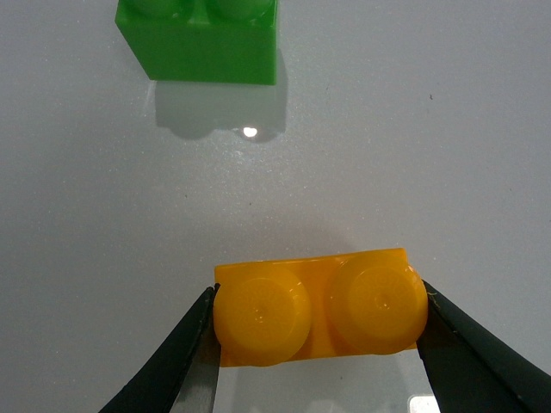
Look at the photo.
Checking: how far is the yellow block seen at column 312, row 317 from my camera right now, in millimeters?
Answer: 97
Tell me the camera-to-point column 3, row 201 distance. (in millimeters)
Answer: 158
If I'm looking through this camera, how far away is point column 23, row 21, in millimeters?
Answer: 179
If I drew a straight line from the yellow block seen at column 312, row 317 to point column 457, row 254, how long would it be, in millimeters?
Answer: 90
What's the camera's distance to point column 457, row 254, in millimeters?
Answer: 152
